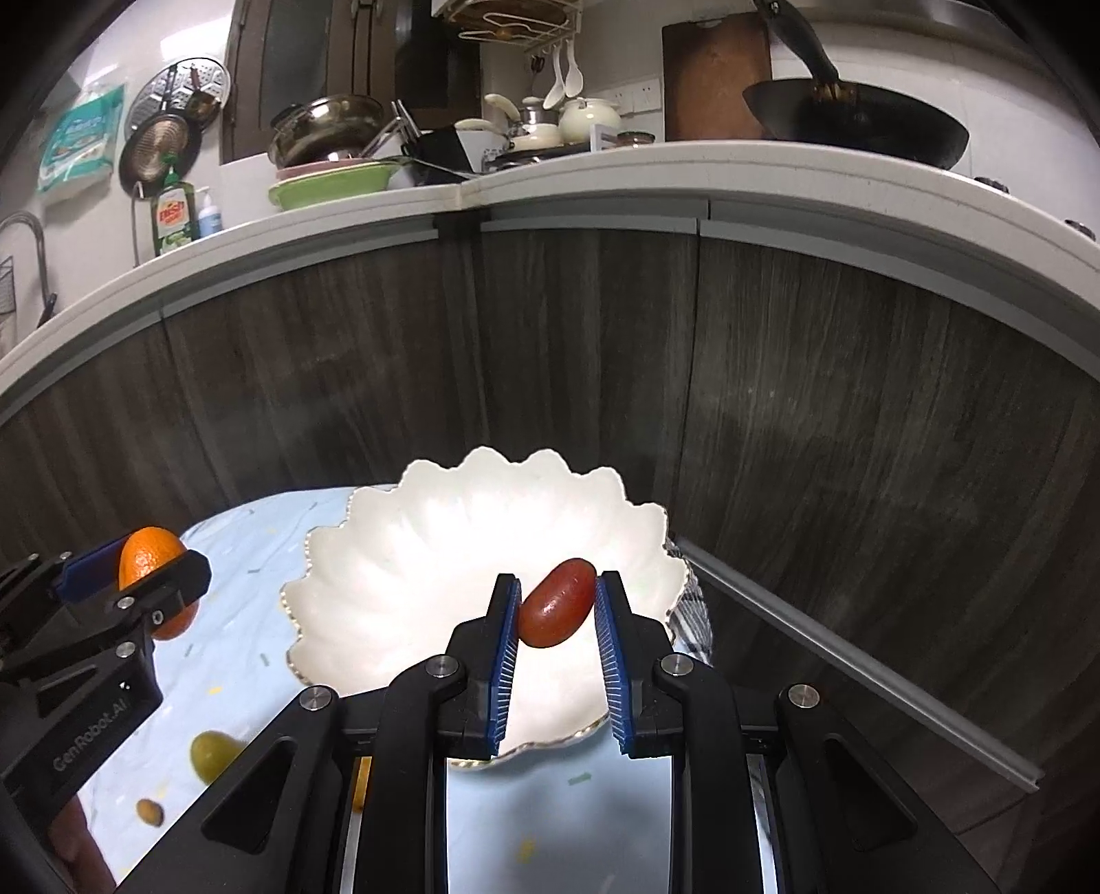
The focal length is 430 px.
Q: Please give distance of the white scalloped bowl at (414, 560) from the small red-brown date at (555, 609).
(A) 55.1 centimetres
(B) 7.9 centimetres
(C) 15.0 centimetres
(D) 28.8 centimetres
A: D
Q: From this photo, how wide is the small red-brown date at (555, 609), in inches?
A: 0.6 inches.
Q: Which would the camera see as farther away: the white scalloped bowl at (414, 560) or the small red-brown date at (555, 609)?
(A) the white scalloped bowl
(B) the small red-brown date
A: A
